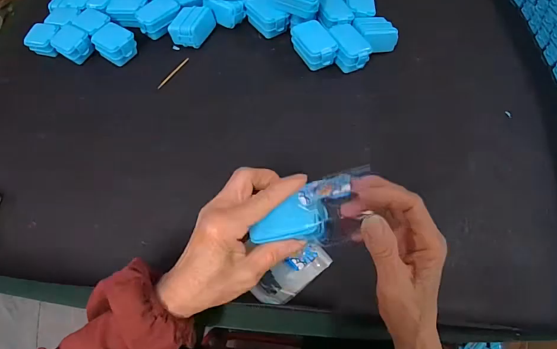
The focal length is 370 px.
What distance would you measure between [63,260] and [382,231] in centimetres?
33.1

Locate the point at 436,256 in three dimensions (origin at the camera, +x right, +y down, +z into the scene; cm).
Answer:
(11.7, 5.5, 24.6)

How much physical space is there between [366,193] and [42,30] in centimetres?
51.8

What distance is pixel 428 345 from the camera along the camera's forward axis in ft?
0.829

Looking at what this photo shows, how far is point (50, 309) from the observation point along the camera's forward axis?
994mm

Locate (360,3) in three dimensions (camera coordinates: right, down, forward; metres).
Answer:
(0.124, -0.258, 0.491)

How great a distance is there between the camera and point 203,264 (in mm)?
254

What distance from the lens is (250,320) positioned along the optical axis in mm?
353

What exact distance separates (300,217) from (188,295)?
0.339ft

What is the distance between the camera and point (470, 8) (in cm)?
58.1

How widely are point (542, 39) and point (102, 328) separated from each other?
85.0cm

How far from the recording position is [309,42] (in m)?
0.449

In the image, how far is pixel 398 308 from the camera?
0.239 meters

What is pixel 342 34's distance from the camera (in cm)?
46.0

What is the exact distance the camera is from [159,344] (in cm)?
24.3

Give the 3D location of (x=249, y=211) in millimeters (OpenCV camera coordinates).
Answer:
(-21, 26, 262)
